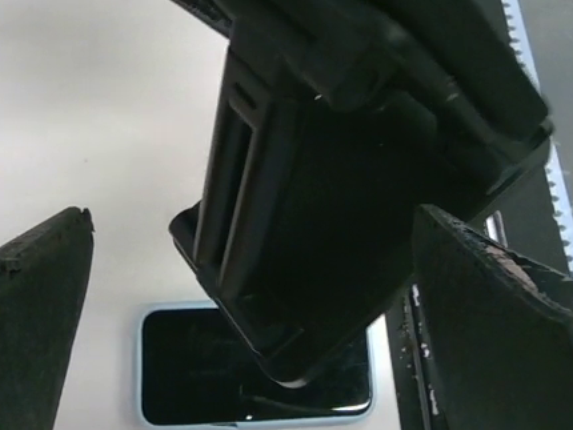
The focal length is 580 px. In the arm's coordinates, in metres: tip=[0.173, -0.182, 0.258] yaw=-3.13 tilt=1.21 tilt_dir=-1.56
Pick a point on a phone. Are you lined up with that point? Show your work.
Phone: at (208, 392)
Where the gripper would land if lowered straight down: (250, 219)
Gap right in the picture ≈ -0.027 m
Gap up in the picture ≈ -0.059 m
Picture right, in the arm's axes = (cos(yaw), sin(yaw)) = (cos(-3.13), sin(-3.13)) = (-1.000, -0.012)
Picture up, in the arm's axes = (-sin(yaw), cos(yaw)) = (0.012, -1.000)
Move = gap right × picture right + gap up × picture up = -0.027 × (-1.000, -0.012) + (-0.059) × (0.012, -1.000) = (0.026, 0.059) m
New position = tip + move = (0.173, -0.182) + (0.026, 0.059) = (0.199, -0.123) m
Distance to move = √(0.026² + 0.059²) = 0.064 m
Lined up (within 0.02 m)? 0.064 ≥ 0.02, so no
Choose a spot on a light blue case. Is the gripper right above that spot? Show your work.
Light blue case: at (176, 305)
Where the gripper would land if lowered straight down: (250, 219)
Gap right in the picture ≈ -0.049 m
Gap up in the picture ≈ -0.006 m
Picture right, in the arm's axes = (cos(yaw), sin(yaw)) = (cos(-3.13), sin(-3.13)) = (-1.000, -0.012)
Picture up, in the arm's axes = (-sin(yaw), cos(yaw)) = (0.012, -1.000)
Move = gap right × picture right + gap up × picture up = -0.049 × (-1.000, -0.012) + (-0.006) × (0.012, -1.000) = (0.049, 0.007) m
New position = tip + move = (0.173, -0.182) + (0.049, 0.007) = (0.222, -0.175) m
Distance to move = √(0.049² + 0.007²) = 0.049 m
Lined up (within 0.02 m)? 0.049 ≥ 0.02, so no
